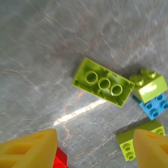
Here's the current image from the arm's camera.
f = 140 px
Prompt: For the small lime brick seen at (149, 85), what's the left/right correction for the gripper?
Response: Laterally, the small lime brick seen at (149, 85) lies away from the gripper tips by 5.8 cm to the right.

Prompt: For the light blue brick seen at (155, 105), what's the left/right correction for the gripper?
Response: Laterally, the light blue brick seen at (155, 105) lies away from the gripper tips by 7.4 cm to the right.

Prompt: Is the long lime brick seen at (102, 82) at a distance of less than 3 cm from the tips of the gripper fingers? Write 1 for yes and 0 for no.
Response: 0

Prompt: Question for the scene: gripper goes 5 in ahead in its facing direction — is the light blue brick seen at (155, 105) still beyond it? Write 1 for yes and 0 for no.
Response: 0

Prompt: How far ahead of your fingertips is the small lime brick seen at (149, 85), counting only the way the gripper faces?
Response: Moving straight along its axis, the tool tip reaches the level of the small lime brick seen at (149, 85) after 6.3 cm.

